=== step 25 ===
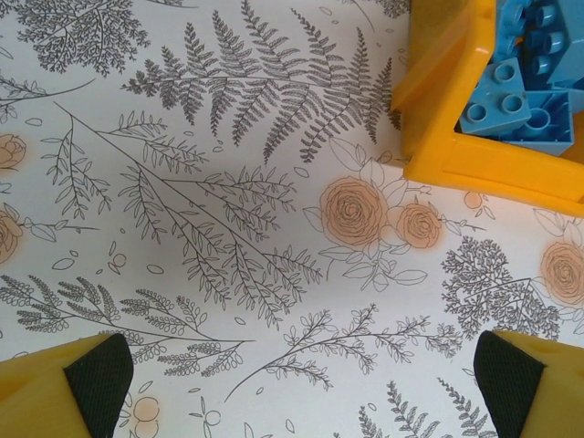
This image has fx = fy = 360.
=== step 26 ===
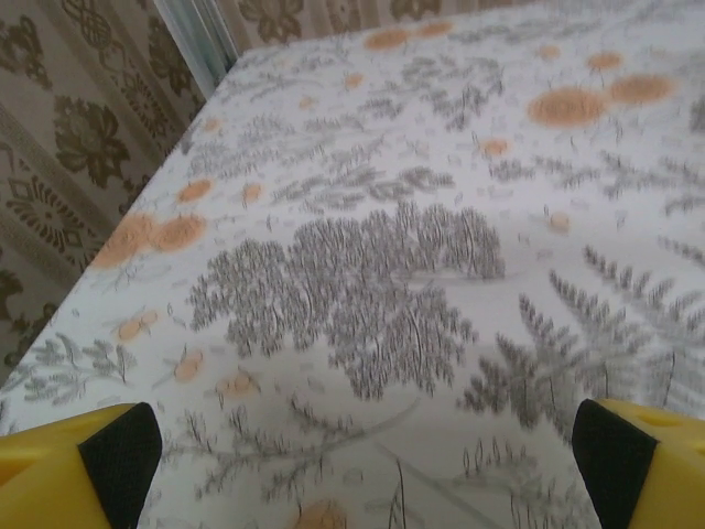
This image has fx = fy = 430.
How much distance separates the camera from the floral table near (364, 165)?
25.9 cm
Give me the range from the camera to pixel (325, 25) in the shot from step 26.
41.0 cm
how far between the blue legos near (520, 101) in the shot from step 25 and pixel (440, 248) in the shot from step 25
8.6 cm
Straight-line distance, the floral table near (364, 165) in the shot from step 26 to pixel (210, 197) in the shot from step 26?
10.1 cm
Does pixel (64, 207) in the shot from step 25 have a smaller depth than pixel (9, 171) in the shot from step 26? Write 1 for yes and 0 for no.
1
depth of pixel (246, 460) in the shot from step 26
16.0 cm
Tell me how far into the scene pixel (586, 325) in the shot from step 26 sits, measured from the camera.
16.2 cm
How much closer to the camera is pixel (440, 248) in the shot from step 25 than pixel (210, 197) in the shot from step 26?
6.9 cm
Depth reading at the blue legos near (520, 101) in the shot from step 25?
17.0 cm
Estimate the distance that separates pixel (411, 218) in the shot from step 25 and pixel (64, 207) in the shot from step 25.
18.0 cm
